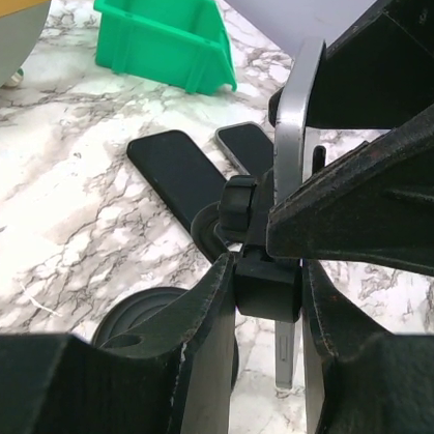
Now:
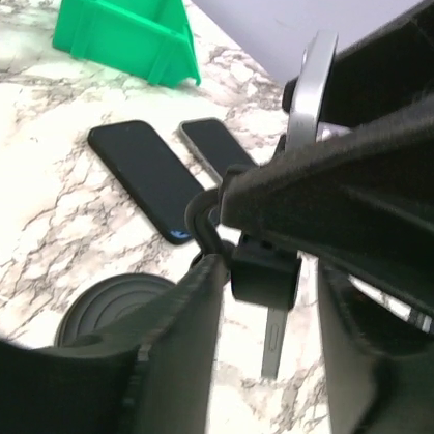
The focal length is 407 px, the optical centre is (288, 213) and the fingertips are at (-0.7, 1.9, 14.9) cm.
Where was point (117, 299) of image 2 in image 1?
[145, 313]
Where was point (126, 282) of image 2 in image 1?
[156, 295]
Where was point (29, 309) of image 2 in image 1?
[71, 319]
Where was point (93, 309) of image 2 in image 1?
[123, 321]
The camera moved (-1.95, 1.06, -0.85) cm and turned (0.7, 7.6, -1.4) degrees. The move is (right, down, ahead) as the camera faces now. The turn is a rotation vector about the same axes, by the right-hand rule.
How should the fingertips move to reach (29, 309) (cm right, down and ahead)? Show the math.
In image 1: (71, 319)
Lens distortion: small
Corrected for the turn = (71, 319) rotated by (-0.7, -7.6, 1.4) degrees = (-8, 327)
Parallax in x = -8 - 29 = -37 px
Pixels from centre = -8 - 288 = -296 px
Depth = (focal length * move right - pixels from centre * move ahead) / parallax = (407 * (-1.95) - (-296) * (-0.85)) / (-37) = (-793.65 - 251.6) / (-37) = -1045.25 / (-37) = 28.2 cm
Right of the camera: about -18.2 cm
Down from the camera: about 6.8 cm
Offset = (right, down, depth) - fingertips = (-18.2, 6.8, 28.2) - (-0.7, 1.9, 14.9) = (-17.5, 4.9, 13.3) cm
Between the fingers? no
